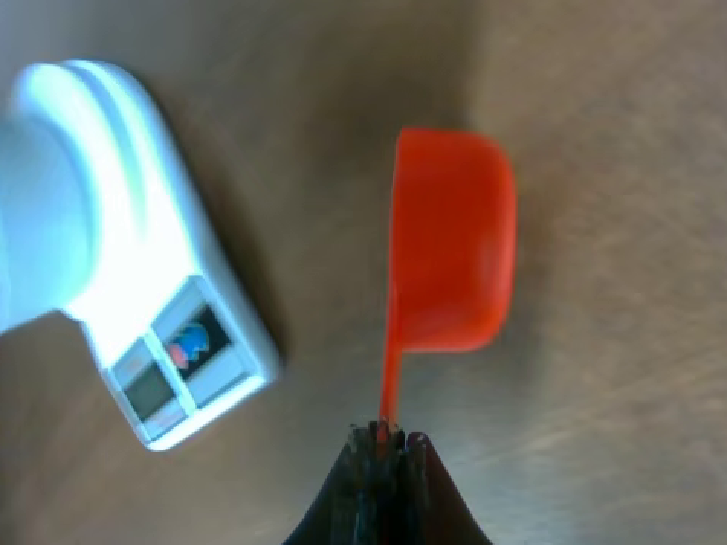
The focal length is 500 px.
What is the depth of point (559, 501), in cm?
16.5
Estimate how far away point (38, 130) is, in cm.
24.5
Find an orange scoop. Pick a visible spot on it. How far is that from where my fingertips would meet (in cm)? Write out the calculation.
Where the fingertips would meet: pixel (396, 456), depth ≈ 9.5 cm
Orange scoop: pixel (454, 203), depth ≈ 11.1 cm
Forward = object depth - fingertip depth = 11.1 - 9.5 = 1.6 cm
Right of the fingertips ≈ 1.3 cm
Down from the fingertips ≈ -5.1 cm
Straight-line distance = √(forward² + right² + down²) = √(1.6² + 1.3² + (-5.1)²) = 5.5 cm
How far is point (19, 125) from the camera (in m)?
0.239
